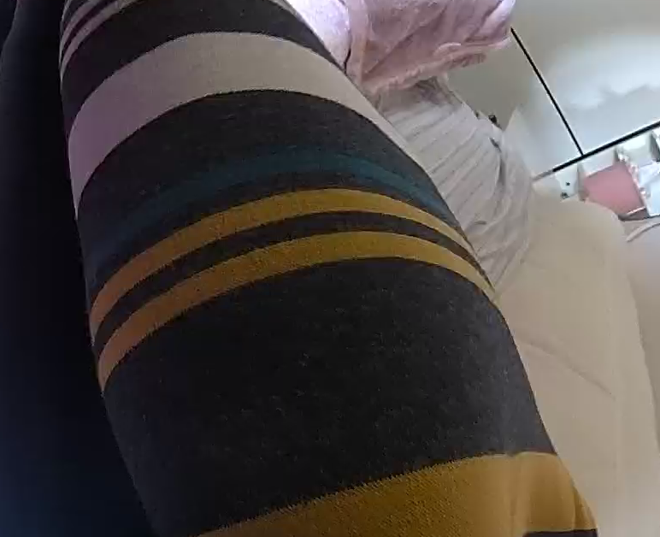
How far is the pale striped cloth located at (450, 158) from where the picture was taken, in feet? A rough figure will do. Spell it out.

three feet

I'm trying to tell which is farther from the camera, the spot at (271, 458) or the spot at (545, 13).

the spot at (545, 13)

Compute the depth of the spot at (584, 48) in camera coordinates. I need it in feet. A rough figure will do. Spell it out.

six feet

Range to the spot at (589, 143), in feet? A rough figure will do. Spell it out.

six feet

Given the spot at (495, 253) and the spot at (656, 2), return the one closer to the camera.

the spot at (495, 253)

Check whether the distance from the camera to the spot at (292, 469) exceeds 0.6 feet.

no

